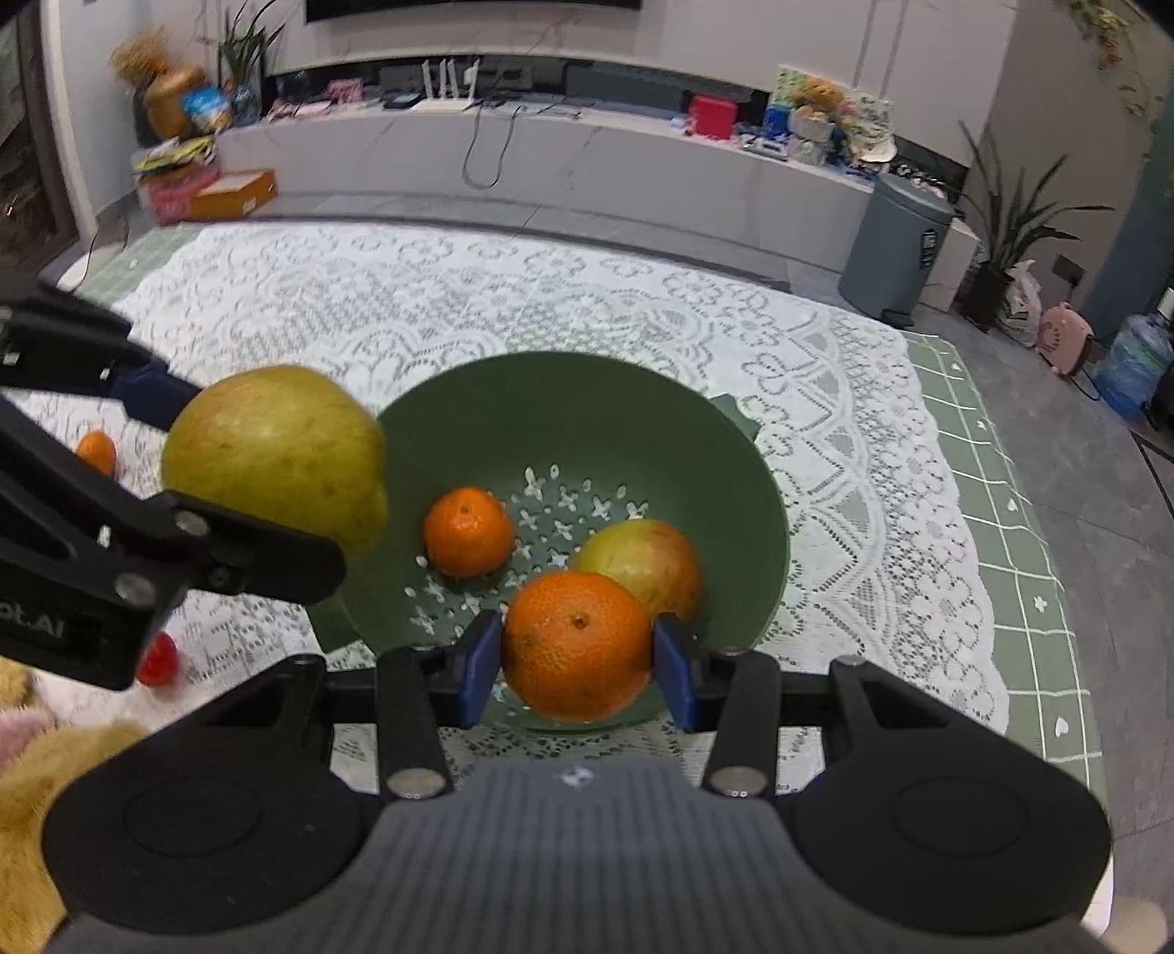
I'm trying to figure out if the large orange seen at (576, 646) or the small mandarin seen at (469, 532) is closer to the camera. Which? the large orange
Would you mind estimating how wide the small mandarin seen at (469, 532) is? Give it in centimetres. 4.6 centimetres
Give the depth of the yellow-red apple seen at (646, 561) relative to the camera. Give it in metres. 0.236 metres
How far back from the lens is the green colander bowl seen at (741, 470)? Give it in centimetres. 26.2 centimetres
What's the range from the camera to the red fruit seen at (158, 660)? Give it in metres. 0.215 metres
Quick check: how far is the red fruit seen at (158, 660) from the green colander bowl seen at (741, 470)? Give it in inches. 12.5 inches
